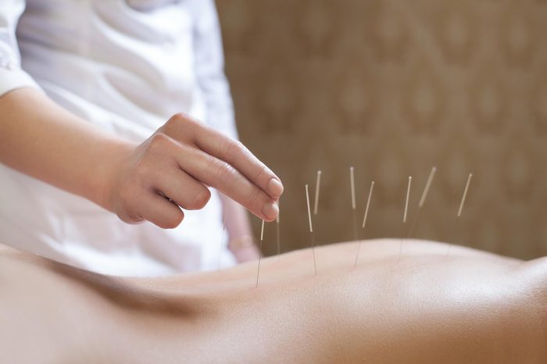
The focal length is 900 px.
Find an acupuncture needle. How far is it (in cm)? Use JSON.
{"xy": [311, 229], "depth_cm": 45.5}
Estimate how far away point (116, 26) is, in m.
0.623
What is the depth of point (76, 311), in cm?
36.3
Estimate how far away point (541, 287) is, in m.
0.418
